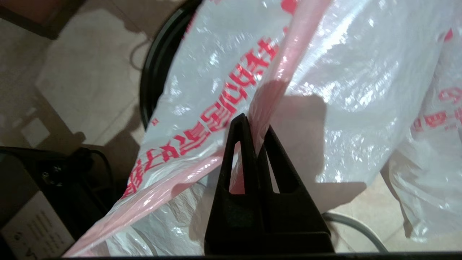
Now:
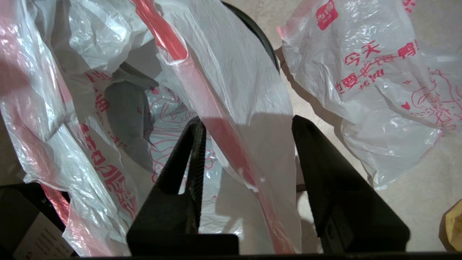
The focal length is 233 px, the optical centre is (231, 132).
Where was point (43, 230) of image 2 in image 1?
[39, 213]
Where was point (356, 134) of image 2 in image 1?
[415, 179]
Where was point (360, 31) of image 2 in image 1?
out of view
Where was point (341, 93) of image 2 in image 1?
[417, 130]
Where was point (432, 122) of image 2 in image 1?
out of view
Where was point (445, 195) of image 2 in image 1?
out of view
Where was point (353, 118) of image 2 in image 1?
[420, 161]
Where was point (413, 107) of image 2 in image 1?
out of view
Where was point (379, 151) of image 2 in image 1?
[433, 201]
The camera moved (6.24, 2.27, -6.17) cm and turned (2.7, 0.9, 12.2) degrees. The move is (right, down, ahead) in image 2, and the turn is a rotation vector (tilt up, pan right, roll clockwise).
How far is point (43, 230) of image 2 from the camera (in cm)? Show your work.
In image 1: (39, 213)
Lens distortion: small
Corrected for the turn = (39, 213) rotated by (-2.7, -0.9, -12.2) degrees = (52, 267)
Disparity in y = 267 - 230 = 37 px
Pixels from centre = 267 - 132 = 135 px
Depth = (focal length * move down - pixels from centre * move ahead) / disparity = (233 * 2.27 - 135 * (-6.17)) / 37 = (528.91 - (-832.95)) / 37 = 1361.86 / 37 = 36.8 cm
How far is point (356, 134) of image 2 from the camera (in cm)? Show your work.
In image 1: (415, 179)
Lens distortion: small
Corrected for the turn = (415, 179) rotated by (-2.7, -0.9, -12.2) degrees = (417, 150)
Disparity in x = 417 - 356 = 61 px
Pixels from centre = 417 - 231 = 186 px
Depth = (focal length * move right - pixels from centre * move ahead) / disparity = (233 * 6.24 - 186 * (-6.17)) / 61 = (1453.92 - (-1147.62)) / 61 = 2601.54 / 61 = 42.6 cm
